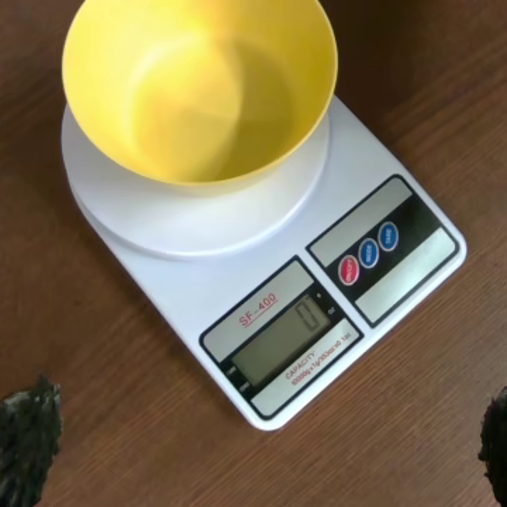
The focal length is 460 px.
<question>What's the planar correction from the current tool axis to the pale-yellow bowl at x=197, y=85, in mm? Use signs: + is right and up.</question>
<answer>[-43, 46]</answer>
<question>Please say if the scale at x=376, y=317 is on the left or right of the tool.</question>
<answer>right</answer>
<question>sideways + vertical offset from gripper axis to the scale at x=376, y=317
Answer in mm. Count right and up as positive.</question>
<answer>[52, -65]</answer>
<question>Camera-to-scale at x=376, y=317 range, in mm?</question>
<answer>243</answer>
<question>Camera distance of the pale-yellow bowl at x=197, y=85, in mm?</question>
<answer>244</answer>
